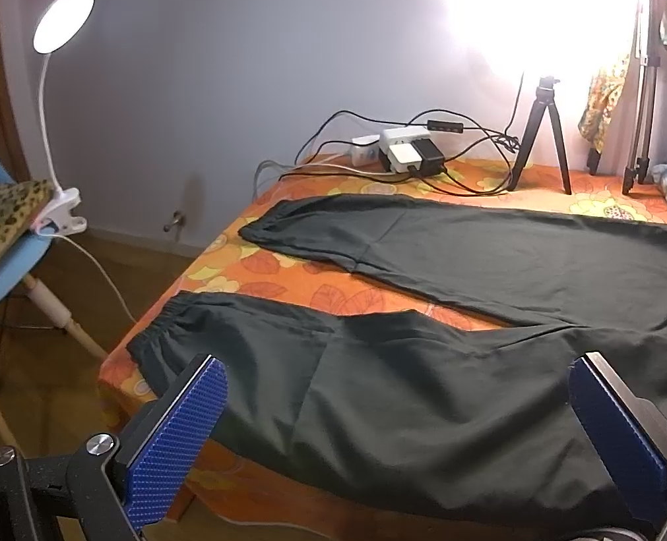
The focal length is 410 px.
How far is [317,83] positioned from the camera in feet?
2.405

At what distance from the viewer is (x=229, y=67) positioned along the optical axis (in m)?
0.783

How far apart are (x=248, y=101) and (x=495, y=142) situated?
1.742 feet

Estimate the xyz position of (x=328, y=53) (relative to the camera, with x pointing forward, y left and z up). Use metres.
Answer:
(0.686, 0.022, 0.411)

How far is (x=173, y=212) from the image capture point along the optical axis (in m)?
1.135

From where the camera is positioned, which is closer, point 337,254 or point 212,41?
point 337,254

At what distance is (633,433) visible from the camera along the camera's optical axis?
0.061 meters

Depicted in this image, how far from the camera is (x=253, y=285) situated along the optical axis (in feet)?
1.571

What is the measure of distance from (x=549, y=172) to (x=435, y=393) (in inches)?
20.46

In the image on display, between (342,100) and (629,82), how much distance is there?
543 mm

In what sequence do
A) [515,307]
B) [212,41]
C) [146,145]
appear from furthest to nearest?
[146,145] → [212,41] → [515,307]

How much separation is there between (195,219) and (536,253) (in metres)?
0.940

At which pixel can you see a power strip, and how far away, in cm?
(406, 134), 66.5 cm

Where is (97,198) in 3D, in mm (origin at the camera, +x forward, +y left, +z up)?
(1281, 877, 237)

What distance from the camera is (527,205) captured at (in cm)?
54.1

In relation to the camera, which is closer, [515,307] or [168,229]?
[515,307]

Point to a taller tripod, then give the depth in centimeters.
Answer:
(643, 63), 41.7 centimeters

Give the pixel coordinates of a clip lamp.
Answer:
(63, 20)

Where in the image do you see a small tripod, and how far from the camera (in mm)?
(545,95), 504 mm

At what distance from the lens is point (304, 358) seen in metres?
0.363

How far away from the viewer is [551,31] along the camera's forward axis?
0.489 meters
